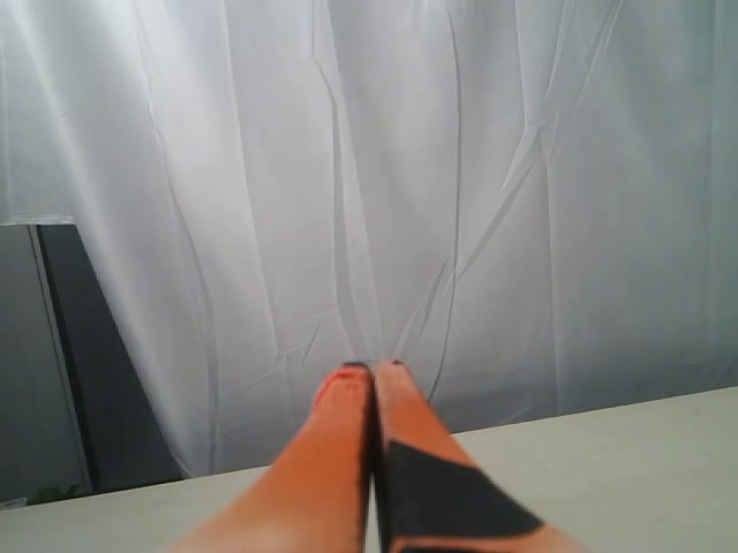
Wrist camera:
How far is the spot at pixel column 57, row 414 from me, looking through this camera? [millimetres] 1078 millimetres
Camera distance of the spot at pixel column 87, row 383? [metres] 1.071 metres
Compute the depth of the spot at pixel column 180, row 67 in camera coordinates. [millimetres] 691 millimetres
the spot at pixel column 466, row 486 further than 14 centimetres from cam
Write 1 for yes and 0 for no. 0
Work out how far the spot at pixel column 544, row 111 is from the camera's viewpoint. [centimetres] 77.6 centimetres
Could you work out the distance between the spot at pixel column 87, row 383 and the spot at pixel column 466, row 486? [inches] 45.4 inches
